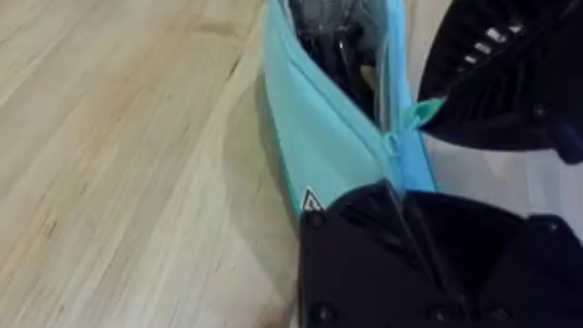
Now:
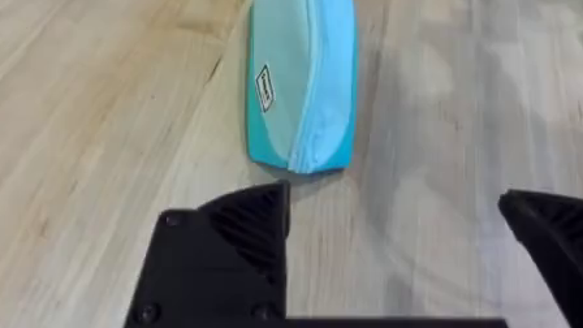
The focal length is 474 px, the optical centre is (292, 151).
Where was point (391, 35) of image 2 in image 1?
[421, 26]
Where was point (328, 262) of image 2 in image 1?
hidden
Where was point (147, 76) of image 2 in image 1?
[164, 77]
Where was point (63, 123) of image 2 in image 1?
[77, 125]
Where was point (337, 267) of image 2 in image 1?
hidden
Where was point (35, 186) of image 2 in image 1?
[46, 188]
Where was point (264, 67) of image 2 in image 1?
moved
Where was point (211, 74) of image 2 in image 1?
[230, 72]
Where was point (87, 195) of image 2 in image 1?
[98, 196]
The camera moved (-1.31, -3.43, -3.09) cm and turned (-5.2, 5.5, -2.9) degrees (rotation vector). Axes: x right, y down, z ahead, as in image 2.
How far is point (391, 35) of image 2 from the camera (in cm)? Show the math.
Match in image 1: (421, 26)
Lens distortion: small
Without the rotation = (421, 26) rotated by (5.2, -5.5, 2.9) degrees = (383, -12)
Parallax in y = -12 − 35 = -47 px
Pixels from centre = -12 − 151 = -163 px
Depth = (focal length × move down − pixels from centre × move ahead) / parallax = (474 × (-3.43) − (-163) × (-3.09)) / (-47) = (-1625.82 − 503.67) / (-47) = -2129.49 / (-47) = 45.3 cm
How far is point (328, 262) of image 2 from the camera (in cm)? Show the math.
Match in image 1: hidden, so can't triangulate
Depth ≈ 31.9 cm
